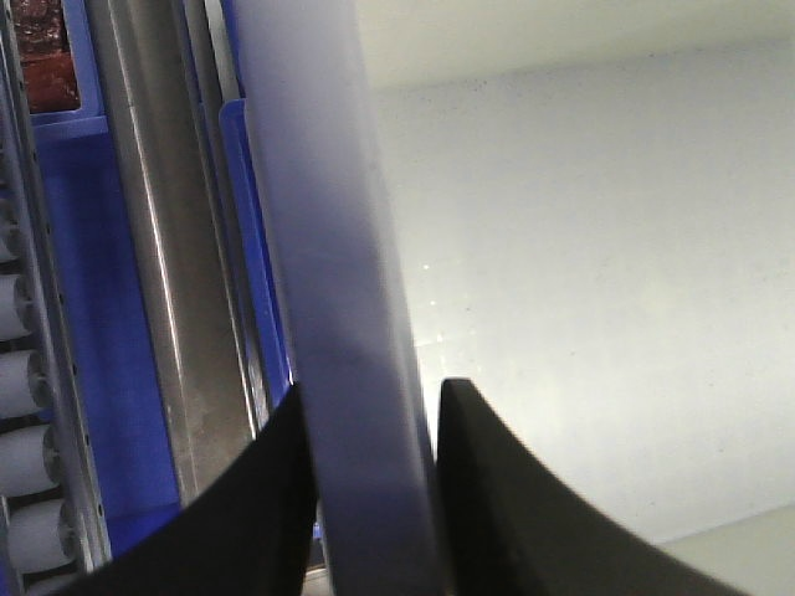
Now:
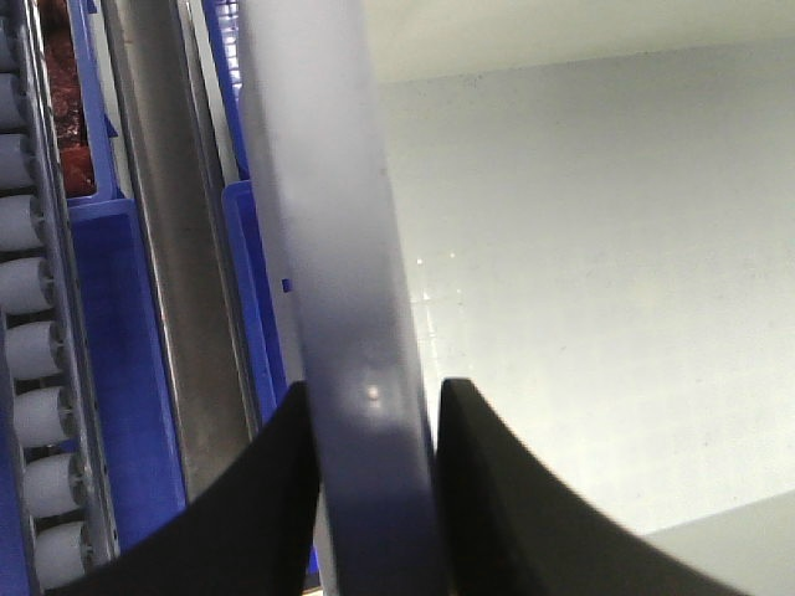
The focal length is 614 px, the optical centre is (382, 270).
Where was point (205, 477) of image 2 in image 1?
[200, 464]
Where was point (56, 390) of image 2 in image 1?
[26, 355]
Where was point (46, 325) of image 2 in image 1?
[11, 281]
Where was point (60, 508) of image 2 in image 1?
[34, 487]
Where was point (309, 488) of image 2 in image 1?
on the gripper
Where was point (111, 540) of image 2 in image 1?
[95, 517]
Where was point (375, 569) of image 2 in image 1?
moved
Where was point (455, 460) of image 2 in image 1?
on the gripper
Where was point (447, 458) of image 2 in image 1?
on the gripper
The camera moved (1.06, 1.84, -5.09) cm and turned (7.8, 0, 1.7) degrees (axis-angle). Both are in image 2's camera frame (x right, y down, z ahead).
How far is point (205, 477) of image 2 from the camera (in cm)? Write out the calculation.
Same point in image 1: (200, 464)
Lens distortion: small
Without the rotation = (200, 464) rotated by (-7.8, 0, -1.7) degrees = (197, 566)
Shift in y = 566 - 477 = 89 px
Pixels from centre = 566 - 270 = 296 px
Depth = (focal length · move down - pixels from centre · move ahead) / shift = (614 · 1.84 - 296 · (-5.09)) / 89 = (1129.76 - (-1506.64)) / 89 = 2636.4 / 89 = 29.6 cm
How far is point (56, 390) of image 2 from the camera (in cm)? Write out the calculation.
Same point in image 1: (26, 355)
Lens distortion: small
Without the rotation = (26, 355) rotated by (-7.8, 0, -1.7) degrees = (19, 453)
Shift in y = 453 - 390 = 63 px
Pixels from centre = 453 - 270 = 183 px
Depth = (focal length · move down - pixels from centre · move ahead) / shift = (614 · 1.84 - 183 · (-5.09)) / 63 = (1129.76 - (-931.47)) / 63 = 2061.23 / 63 = 32.7 cm
